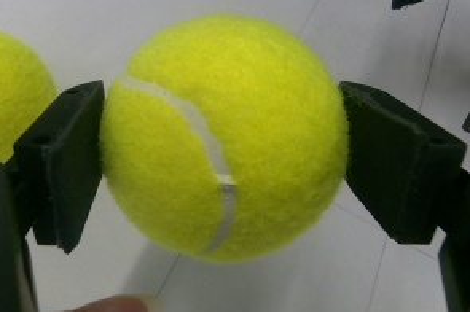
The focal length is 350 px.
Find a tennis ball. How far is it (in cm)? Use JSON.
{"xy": [223, 139], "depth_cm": 6.1}
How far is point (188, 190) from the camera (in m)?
0.064
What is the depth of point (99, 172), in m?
0.094
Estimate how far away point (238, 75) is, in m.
0.064
